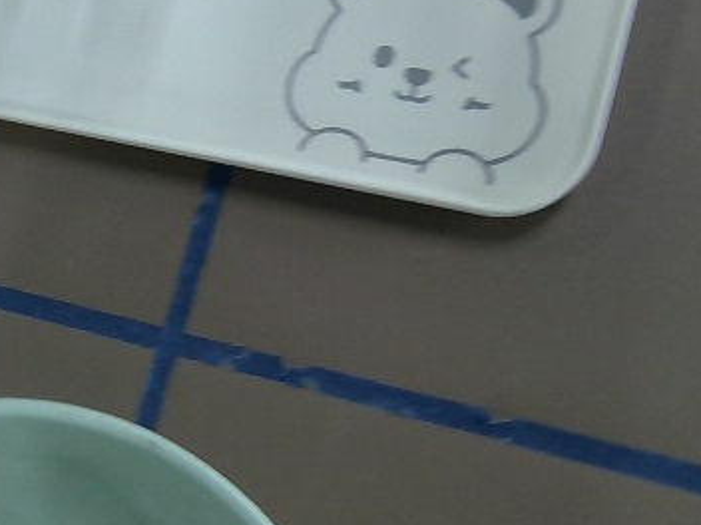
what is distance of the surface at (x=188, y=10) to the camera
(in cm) Roughly 39.7 centimetres from the viewpoint.
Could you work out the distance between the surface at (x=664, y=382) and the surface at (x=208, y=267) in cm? roughly 17.9 centimetres
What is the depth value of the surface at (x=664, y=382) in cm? I'd say 33.3 centimetres.
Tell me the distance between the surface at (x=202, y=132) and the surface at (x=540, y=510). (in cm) Looks like 20.0 centimetres.
